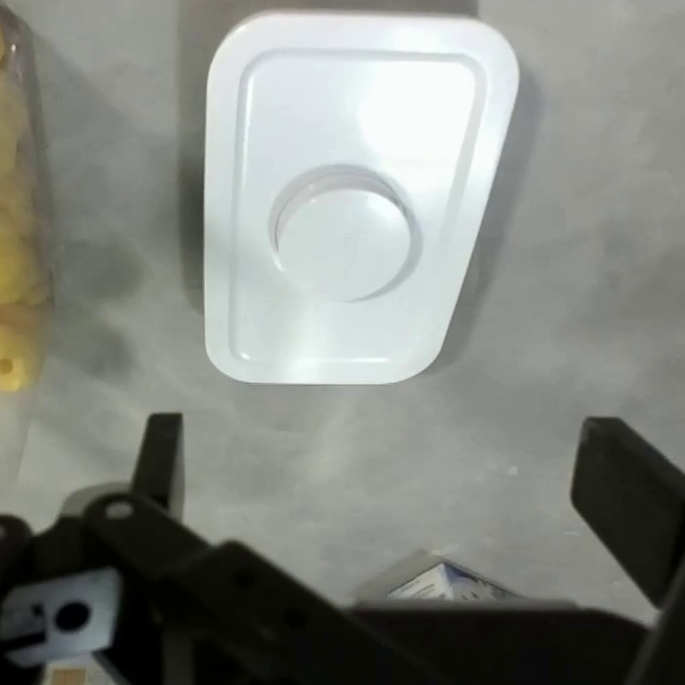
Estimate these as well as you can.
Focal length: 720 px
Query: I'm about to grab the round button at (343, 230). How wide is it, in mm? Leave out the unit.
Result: 50
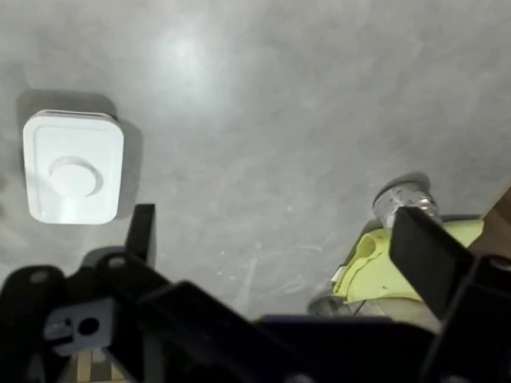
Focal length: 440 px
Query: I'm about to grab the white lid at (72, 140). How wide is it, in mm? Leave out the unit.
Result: 105
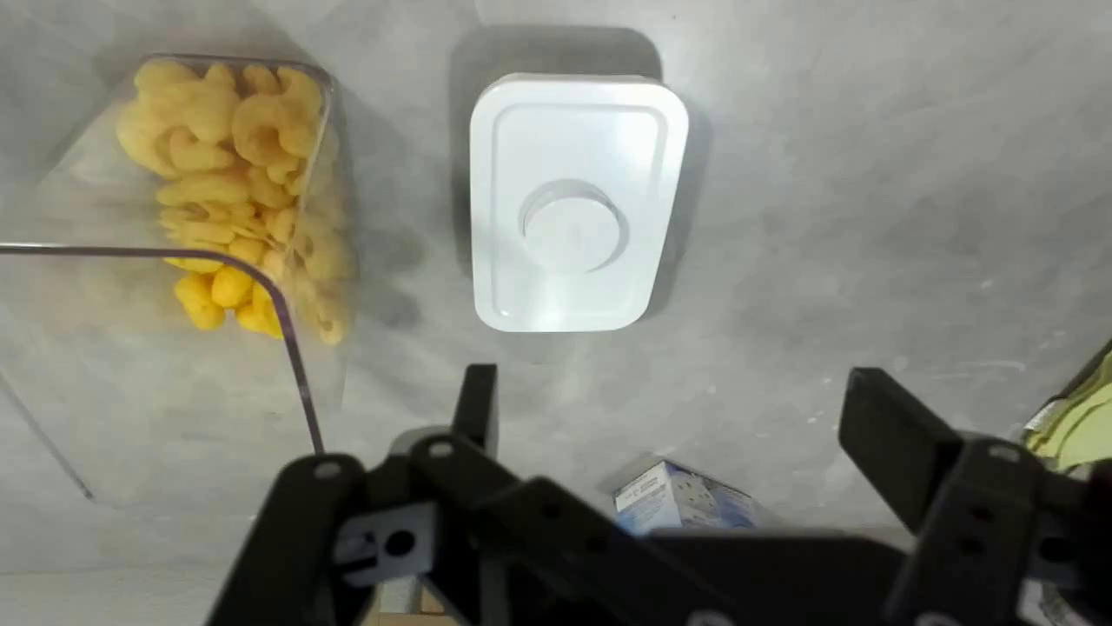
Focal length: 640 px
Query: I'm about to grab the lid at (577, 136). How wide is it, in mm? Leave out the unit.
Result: 104
